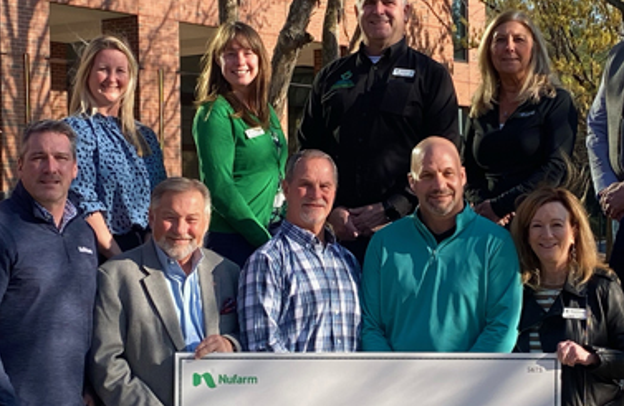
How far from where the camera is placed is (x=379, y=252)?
452cm

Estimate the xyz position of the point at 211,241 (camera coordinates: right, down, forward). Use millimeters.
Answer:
(-468, 176, 5096)

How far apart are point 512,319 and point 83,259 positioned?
1700mm

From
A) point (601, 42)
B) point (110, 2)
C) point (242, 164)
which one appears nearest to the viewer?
point (242, 164)

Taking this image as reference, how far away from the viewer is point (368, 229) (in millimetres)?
5136

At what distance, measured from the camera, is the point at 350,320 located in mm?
4437

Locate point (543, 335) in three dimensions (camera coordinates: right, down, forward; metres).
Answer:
(0.95, 0.54, 4.52)

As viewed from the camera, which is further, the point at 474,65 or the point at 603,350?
the point at 474,65

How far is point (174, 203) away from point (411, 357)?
110 cm

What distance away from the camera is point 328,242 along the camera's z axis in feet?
15.0

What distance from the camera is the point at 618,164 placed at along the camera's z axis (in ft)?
17.3

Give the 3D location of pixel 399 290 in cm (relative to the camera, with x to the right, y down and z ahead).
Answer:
(35, 35, 445)

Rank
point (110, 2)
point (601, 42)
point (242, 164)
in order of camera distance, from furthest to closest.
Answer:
1. point (110, 2)
2. point (601, 42)
3. point (242, 164)

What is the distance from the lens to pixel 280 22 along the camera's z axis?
2587 cm

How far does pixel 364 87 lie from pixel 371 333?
4.52ft

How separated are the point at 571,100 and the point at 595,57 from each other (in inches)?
458

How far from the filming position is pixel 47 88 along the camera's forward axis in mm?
21730

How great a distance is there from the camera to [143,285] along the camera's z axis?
14.1ft

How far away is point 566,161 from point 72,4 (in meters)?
18.2

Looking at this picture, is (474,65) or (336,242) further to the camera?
(474,65)

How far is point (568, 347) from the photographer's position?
4.31 m

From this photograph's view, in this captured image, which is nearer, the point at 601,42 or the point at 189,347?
the point at 189,347

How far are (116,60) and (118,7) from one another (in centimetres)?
1832
